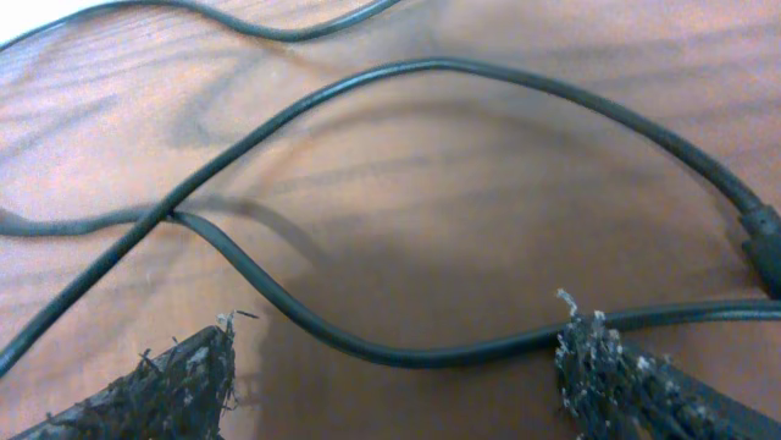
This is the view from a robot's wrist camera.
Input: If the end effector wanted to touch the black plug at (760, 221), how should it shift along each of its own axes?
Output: right: 3.7 in, up: 1.1 in and forward: 0.8 in
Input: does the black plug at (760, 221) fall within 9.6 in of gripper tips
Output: yes
